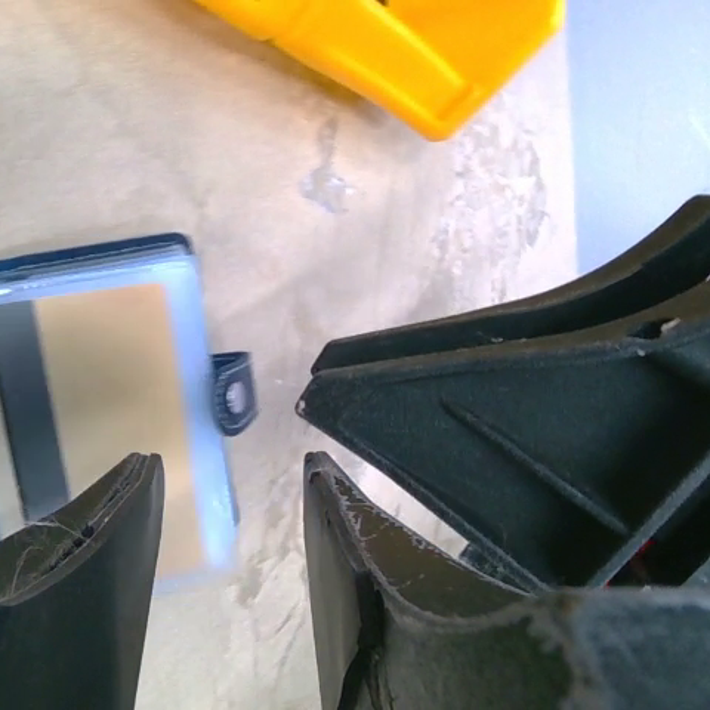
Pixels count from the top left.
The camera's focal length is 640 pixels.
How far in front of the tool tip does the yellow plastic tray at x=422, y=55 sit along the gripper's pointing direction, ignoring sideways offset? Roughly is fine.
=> Approximately 0.17 metres
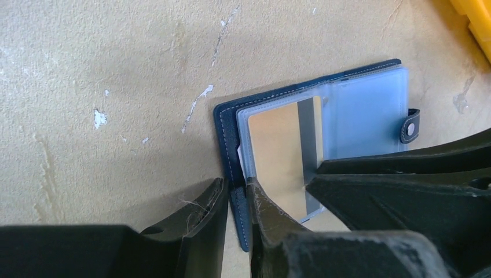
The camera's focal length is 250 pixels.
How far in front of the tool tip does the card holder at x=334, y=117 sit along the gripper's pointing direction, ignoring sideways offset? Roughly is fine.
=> Approximately 0.05 metres
